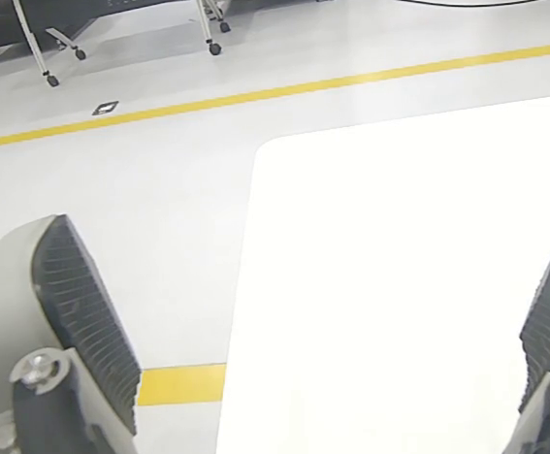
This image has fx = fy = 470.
Is the tabletop at column 446, row 209 out past 1 foot from the camera?
(A) Yes (B) No
-> (A)
Work out how far the tabletop at column 446, row 209 is from the spot at column 309, row 98.
(A) 3.3 feet (B) 20.3 feet (C) 11.0 feet (D) 6.0 feet
-> (D)
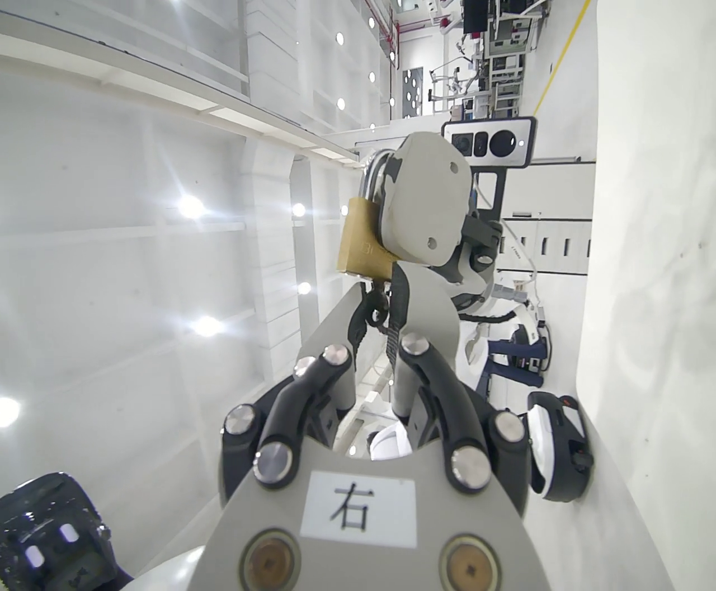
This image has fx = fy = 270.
Is the spot at column 213, row 181 out past 6.7 feet from the camera?
(A) Yes (B) No
-> (A)
Work out how far the spot at column 576, row 195 is from the spot at column 627, row 464.
(A) 1.3 feet (B) 2.8 feet (C) 6.0 feet
-> (C)
